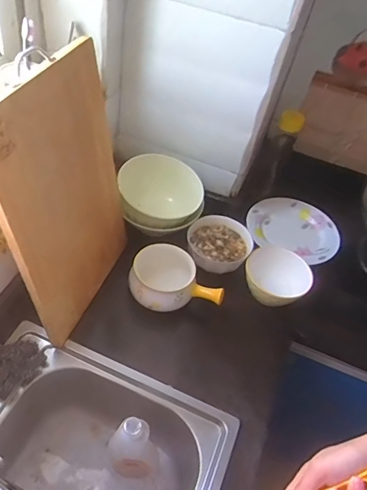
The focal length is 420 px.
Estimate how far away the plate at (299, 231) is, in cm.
104.0
